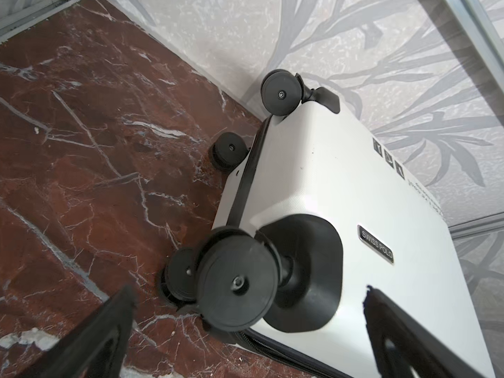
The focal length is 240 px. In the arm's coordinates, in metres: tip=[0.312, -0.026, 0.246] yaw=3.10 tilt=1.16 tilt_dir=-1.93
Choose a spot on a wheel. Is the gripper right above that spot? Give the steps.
Wheel: pixel (281, 86)
Going straight down, the gripper lands at: (114, 328)
Gap right in the picture: about 0.095 m
Gap up in the picture: about 0.250 m
Picture right, in the arm's axes = (cos(yaw), sin(yaw)) = (cos(3.10), sin(3.10)) = (-0.999, 0.042)
Picture up, in the arm's axes = (-sin(yaw), cos(yaw)) = (-0.042, -0.999)
Move = gap right * picture right + gap up * picture up = 0.095 * (-0.999, 0.042) + 0.250 * (-0.042, -0.999) = (-0.105, -0.246) m
New position = tip + move = (0.312, -0.026) + (-0.105, -0.246) = (0.207, -0.272) m
Distance to move = sqrt((-0.105)^2 + (-0.246)^2) = 0.267 m
Lined up (within 0.02 m)? 0.267 >= 0.02, so no
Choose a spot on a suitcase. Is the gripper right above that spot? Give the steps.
Suitcase: pixel (323, 278)
Going straight down, the gripper lands at: (114, 328)
Gap right in the picture: about 0.096 m
Gap up in the picture: about 0.025 m
Picture right, in the arm's axes = (cos(yaw), sin(yaw)) = (cos(3.10), sin(3.10)) = (-0.999, 0.042)
Picture up, in the arm's axes = (-sin(yaw), cos(yaw)) = (-0.042, -0.999)
Move = gap right * picture right + gap up * picture up = 0.096 * (-0.999, 0.042) + 0.025 * (-0.042, -0.999) = (-0.097, -0.021) m
New position = tip + move = (0.312, -0.026) + (-0.097, -0.021) = (0.215, -0.047) m
Distance to move = sqrt((-0.097)^2 + (-0.021)^2) = 0.099 m
Lined up (within 0.02 m)? 0.099 >= 0.02, so no
